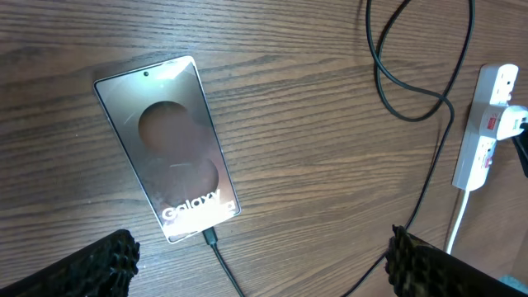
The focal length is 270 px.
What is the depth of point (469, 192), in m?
0.51
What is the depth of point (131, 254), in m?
0.10
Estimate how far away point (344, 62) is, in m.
0.30
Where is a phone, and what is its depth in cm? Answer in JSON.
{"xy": [153, 96], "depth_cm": 21.6}
